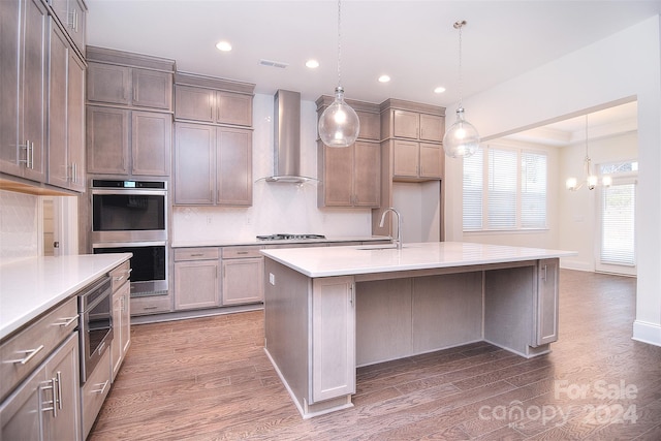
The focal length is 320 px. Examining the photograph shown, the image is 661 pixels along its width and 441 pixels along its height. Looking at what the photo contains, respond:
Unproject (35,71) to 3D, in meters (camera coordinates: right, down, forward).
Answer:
(-1.63, -0.82, 1.78)

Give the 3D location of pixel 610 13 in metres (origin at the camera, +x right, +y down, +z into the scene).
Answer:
(2.52, -1.86, 2.89)

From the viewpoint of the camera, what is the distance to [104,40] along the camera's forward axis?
3.27 meters

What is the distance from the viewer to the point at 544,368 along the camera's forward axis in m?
2.50

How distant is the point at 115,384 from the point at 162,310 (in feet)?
4.79

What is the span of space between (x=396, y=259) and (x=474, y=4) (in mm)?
2315

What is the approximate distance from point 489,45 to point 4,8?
382 cm

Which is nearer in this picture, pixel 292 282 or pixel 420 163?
pixel 292 282

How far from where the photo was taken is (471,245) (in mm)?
3391

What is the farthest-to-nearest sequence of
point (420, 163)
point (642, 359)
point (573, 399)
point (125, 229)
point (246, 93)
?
point (420, 163) > point (246, 93) > point (125, 229) > point (642, 359) > point (573, 399)

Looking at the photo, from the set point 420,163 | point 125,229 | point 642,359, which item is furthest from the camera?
point 420,163

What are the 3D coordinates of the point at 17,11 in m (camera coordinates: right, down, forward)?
(-1.56, -1.04, 1.60)

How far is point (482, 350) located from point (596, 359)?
859 millimetres

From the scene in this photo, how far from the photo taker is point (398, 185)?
5.54 m

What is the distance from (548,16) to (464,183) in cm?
376

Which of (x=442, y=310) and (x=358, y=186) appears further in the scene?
(x=358, y=186)

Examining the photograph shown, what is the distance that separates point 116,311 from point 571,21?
453 centimetres

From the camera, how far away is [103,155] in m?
3.47

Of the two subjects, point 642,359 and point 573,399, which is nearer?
point 573,399

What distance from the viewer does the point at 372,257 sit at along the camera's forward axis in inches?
93.5

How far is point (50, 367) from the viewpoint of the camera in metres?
1.20

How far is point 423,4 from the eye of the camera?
2758 millimetres

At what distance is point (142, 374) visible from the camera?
243 cm
